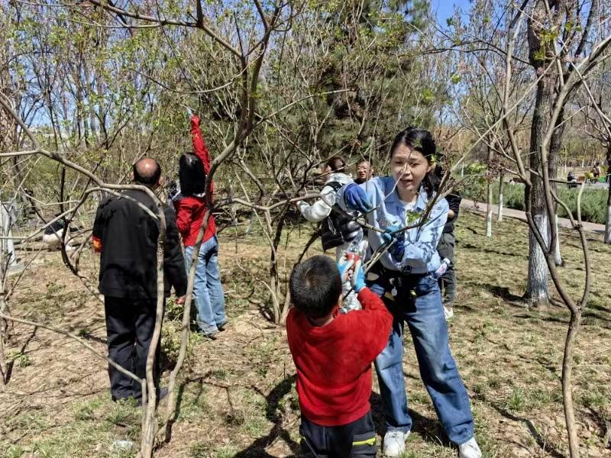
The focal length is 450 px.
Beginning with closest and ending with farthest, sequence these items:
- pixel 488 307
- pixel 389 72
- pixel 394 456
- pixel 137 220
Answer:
1. pixel 394 456
2. pixel 137 220
3. pixel 488 307
4. pixel 389 72

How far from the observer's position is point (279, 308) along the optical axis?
14.8 ft

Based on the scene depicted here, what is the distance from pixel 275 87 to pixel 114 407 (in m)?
3.41

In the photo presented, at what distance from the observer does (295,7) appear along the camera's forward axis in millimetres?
2438

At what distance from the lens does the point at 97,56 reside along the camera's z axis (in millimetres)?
3645

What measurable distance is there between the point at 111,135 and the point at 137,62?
0.78 m

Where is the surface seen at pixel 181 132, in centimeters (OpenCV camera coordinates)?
(-164, -127, 593)

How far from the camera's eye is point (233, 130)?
5438 mm

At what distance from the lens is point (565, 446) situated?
2512 millimetres

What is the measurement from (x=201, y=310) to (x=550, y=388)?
2882mm

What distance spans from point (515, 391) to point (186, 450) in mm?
2222

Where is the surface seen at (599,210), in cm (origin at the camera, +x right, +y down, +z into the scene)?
(855, -54, 1310)

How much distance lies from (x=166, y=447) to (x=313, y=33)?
4103 millimetres

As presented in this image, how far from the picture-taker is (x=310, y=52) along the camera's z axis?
4836 mm

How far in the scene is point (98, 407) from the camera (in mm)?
3016

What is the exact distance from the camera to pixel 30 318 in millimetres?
4961

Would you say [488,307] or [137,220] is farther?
[488,307]

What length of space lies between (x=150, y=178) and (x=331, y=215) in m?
1.26

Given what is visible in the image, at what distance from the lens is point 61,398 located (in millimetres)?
3199

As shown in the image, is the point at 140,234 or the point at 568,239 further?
the point at 568,239

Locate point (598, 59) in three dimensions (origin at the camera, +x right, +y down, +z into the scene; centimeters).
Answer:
(140, -81, 215)

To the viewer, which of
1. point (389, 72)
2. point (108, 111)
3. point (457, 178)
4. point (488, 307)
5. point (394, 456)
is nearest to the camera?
point (457, 178)

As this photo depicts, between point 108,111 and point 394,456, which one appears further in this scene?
point 108,111
